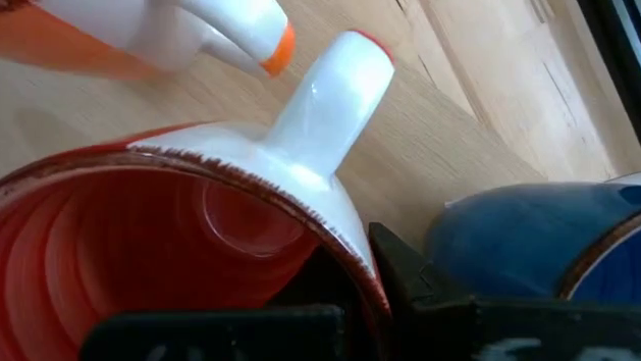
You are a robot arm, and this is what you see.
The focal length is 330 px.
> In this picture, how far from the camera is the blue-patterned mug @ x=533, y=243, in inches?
3.7 inches
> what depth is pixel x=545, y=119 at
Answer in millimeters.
218 millimeters
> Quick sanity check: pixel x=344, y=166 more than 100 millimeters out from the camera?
yes
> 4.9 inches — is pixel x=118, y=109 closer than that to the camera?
no
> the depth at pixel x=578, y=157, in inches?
8.7 inches
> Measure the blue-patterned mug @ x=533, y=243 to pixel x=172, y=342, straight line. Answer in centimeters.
9.7 centimeters
